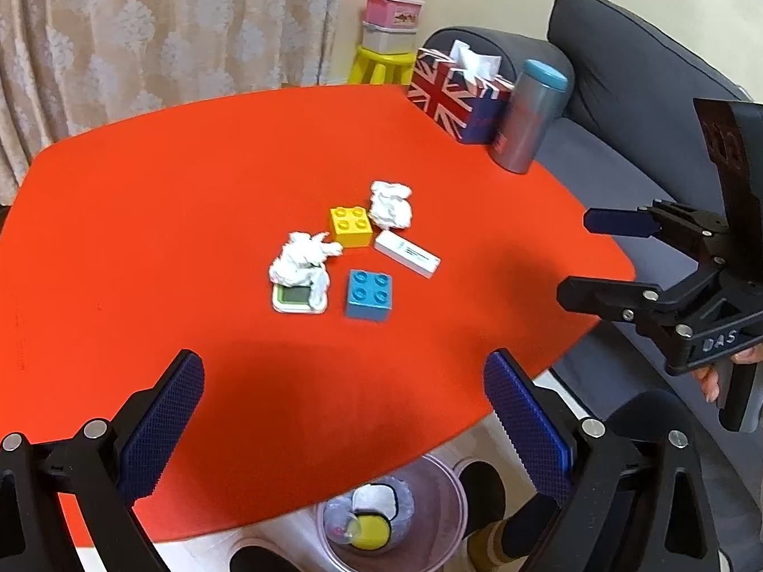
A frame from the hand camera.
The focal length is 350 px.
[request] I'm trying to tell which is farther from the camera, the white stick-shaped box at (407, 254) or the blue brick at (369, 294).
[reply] white stick-shaped box
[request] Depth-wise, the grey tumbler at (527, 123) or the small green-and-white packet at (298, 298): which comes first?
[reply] small green-and-white packet
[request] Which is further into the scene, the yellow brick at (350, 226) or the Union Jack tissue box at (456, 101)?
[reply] Union Jack tissue box
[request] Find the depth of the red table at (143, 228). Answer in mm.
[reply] 287
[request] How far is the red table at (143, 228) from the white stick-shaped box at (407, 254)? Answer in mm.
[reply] 245
